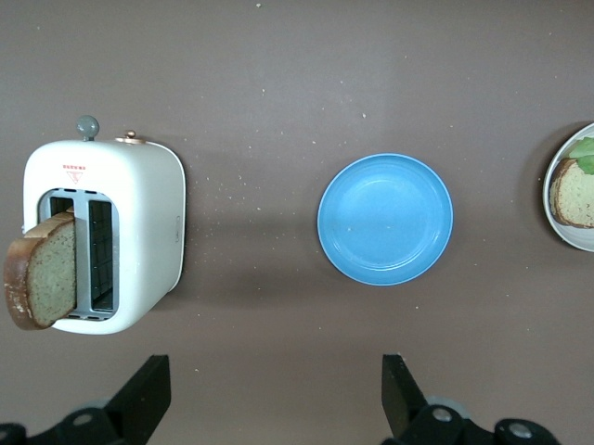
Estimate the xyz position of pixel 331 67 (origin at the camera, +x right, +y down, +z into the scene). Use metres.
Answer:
(0.045, -0.226, 0.507)

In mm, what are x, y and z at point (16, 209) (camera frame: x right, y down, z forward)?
(-435, -25, 546)

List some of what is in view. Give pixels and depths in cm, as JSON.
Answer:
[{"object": "slice", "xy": [42, 283], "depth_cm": 34.7}]

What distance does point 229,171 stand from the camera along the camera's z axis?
0.54 metres

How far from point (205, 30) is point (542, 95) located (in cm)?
49.0

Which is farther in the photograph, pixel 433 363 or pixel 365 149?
pixel 433 363

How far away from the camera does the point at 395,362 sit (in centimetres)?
13.7

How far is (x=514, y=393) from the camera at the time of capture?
61.5 cm

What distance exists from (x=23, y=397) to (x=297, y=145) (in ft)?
2.07

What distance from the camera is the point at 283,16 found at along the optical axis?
19.43 inches

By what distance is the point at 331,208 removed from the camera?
1.760 feet

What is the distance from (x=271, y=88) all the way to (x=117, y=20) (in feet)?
0.76

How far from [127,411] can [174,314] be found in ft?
1.63

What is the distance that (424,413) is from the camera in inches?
4.20

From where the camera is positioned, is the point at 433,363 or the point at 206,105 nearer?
the point at 206,105

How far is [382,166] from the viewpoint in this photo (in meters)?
0.52

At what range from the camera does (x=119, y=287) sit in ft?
1.31

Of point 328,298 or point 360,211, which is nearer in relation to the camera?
point 360,211
